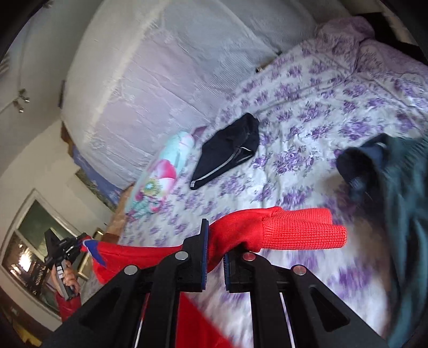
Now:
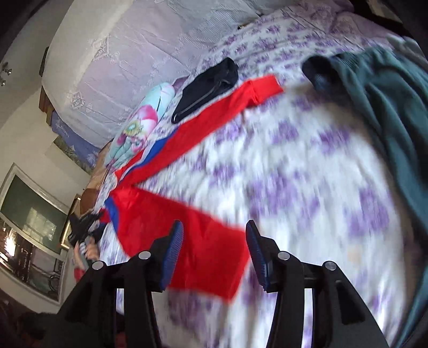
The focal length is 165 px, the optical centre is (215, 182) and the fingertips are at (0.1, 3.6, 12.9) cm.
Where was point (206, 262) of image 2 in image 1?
out of view
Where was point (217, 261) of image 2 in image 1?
out of view
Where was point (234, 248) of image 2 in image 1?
out of view
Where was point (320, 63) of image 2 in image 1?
[360, 159]
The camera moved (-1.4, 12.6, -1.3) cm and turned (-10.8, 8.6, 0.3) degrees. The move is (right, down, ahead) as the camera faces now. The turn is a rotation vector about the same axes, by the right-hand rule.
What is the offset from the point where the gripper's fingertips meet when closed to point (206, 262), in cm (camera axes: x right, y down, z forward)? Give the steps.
Same point in image 1: out of view, so can't triangulate
Depth by eye ≈ 15.8 cm
Right of the camera ≈ -0.9 cm
Down from the camera ≈ 8.3 cm
Offset = (right, down, depth) - fingertips = (-0.9, 8.3, 15.8) - (0.1, 3.6, 12.9) = (-1.0, 4.7, 2.9) cm
Between the fingers? no
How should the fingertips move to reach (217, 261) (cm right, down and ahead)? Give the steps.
Same point in image 1: out of view, so can't triangulate
Depth by eye ≈ 15.3 cm
Right of the camera ≈ 0.3 cm
Down from the camera ≈ 7.9 cm
Offset = (right, down, depth) - fingertips = (0.3, 7.9, 15.3) - (0.1, 3.6, 12.9) = (0.2, 4.3, 2.4) cm
Between the fingers? no
